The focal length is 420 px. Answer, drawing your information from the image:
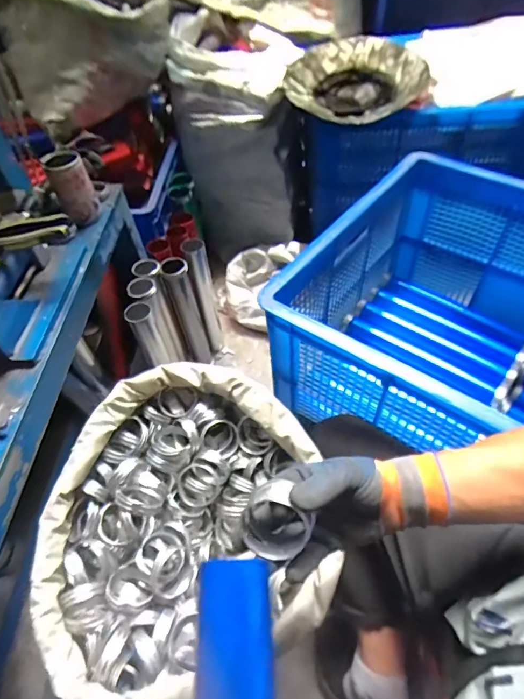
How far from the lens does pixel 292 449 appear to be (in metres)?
0.577

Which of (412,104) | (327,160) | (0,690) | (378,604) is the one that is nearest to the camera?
(378,604)

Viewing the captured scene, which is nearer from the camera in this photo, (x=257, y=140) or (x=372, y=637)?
(x=372, y=637)

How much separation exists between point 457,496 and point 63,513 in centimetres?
44.7

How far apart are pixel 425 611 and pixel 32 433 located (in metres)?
0.525

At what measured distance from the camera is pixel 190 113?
3.604ft

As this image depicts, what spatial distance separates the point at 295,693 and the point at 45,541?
0.540m

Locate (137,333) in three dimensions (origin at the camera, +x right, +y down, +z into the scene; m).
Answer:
(-0.257, -0.032, 0.879)

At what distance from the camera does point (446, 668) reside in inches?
17.64

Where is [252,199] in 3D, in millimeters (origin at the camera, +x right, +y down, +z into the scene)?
(-27, -432, 1214)

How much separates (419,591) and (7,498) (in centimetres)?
49.4

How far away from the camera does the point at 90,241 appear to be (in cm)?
75.1

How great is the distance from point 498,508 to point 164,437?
1.482 feet

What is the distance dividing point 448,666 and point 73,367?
82.1 cm

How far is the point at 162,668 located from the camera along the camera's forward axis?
46.4 centimetres

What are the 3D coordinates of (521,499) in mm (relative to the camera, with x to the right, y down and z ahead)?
(231, 134, 374)

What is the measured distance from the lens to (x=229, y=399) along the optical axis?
62.3cm

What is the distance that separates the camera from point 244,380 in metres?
0.615

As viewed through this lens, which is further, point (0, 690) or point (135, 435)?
point (0, 690)

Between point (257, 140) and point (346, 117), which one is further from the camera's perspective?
point (257, 140)

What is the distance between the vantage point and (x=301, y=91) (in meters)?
1.012

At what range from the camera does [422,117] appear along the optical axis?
94.3cm

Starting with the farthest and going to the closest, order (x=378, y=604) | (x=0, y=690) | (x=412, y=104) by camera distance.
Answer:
1. (x=412, y=104)
2. (x=0, y=690)
3. (x=378, y=604)
